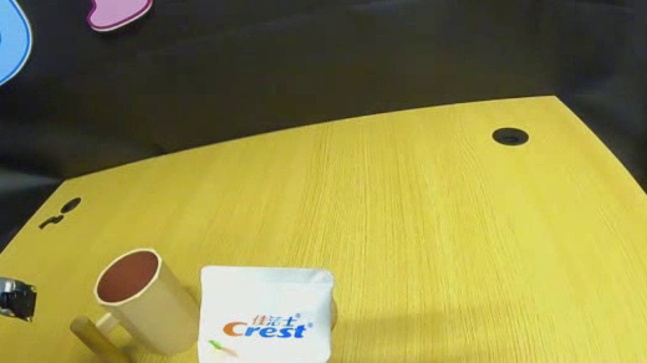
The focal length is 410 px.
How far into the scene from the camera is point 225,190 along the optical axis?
58.0cm

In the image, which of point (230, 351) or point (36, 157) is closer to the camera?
point (230, 351)

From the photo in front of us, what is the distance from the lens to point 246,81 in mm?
627

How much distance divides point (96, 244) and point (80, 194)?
23.9 cm

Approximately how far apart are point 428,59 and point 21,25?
0.674m

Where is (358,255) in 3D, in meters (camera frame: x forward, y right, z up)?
(0.397, 0.037, -0.084)

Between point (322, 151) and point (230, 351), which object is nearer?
point (230, 351)

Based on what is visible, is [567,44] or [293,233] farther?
[567,44]

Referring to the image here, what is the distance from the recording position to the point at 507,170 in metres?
0.459

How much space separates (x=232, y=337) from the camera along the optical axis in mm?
126

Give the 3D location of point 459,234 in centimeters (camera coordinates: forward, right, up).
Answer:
(38.7, 14.0, -5.6)

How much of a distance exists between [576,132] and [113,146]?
0.812 metres

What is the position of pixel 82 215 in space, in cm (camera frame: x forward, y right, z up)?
(63.4, -43.7, -6.0)

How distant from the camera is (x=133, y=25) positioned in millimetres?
536

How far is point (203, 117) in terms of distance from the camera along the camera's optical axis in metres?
0.680

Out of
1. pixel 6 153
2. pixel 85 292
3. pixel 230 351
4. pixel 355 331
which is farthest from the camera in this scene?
pixel 6 153

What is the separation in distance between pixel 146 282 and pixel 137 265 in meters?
0.022

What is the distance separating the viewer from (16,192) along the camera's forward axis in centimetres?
75.2

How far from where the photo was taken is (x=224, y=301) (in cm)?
13.5

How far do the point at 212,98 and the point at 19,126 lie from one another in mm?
433

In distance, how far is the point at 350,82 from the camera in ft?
2.059

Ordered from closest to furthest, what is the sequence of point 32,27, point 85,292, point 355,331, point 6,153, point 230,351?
1. point 230,351
2. point 355,331
3. point 85,292
4. point 32,27
5. point 6,153

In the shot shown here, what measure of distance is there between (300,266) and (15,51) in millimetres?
651
